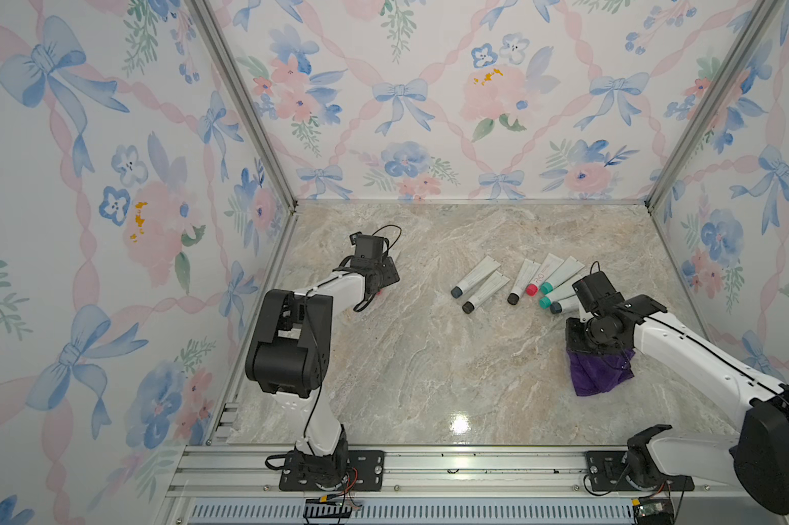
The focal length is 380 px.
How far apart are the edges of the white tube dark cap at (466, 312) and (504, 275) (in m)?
0.16
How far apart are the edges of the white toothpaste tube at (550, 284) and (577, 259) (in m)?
0.13
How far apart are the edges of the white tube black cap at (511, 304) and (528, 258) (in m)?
0.16
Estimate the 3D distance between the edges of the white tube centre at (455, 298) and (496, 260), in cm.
17.4
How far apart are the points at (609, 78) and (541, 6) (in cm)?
25.6
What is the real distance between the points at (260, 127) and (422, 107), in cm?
44.5
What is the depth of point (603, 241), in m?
1.13
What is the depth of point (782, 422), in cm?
41.2
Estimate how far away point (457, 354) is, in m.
0.92
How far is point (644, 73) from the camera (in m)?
0.94
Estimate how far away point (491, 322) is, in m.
0.97
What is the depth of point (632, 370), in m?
0.88
